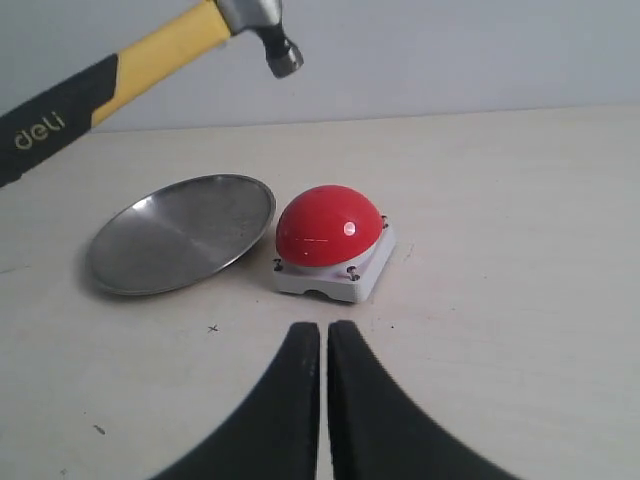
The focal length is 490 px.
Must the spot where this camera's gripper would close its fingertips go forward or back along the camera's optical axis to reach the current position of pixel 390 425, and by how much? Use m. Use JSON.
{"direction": "back", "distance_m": 0.046}

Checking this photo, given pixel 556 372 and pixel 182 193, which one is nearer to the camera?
pixel 556 372

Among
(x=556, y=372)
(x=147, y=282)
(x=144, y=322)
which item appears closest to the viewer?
(x=556, y=372)

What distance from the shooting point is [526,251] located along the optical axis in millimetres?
403

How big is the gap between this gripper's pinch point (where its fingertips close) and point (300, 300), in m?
0.298

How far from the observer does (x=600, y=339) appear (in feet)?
1.058

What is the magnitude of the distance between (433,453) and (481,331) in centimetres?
30.4

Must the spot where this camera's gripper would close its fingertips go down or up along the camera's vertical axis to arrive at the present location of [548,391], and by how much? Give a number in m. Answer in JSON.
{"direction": "down", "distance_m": 0.070}

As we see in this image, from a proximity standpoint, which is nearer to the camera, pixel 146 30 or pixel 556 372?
pixel 556 372

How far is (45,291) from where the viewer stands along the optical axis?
513mm

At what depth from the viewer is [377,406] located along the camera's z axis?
8.0 cm

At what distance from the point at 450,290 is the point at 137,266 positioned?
1.032ft

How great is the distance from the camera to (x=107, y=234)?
56.3 cm

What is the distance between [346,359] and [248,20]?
0.270 meters

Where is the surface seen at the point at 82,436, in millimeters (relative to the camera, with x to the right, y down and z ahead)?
(-166, 152, 352)

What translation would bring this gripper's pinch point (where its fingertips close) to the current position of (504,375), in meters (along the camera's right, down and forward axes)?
(0.117, 0.065, 0.197)

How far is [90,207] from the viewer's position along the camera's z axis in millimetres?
654

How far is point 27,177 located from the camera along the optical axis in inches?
31.35

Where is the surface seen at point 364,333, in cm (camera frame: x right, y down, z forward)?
(3.5, 8.4, 37.1)

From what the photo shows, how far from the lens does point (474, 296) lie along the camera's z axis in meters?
0.376

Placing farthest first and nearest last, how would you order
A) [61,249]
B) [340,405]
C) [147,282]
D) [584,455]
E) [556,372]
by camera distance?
[61,249] > [147,282] > [556,372] > [584,455] > [340,405]

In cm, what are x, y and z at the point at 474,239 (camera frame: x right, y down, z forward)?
(13.6, 1.6, 42.9)

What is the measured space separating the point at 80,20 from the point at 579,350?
0.794m

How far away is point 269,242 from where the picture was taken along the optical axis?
0.497 m

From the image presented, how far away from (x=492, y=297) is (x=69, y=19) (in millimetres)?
746

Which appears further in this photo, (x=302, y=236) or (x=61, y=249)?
(x=61, y=249)

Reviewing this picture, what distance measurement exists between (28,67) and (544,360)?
0.912 metres
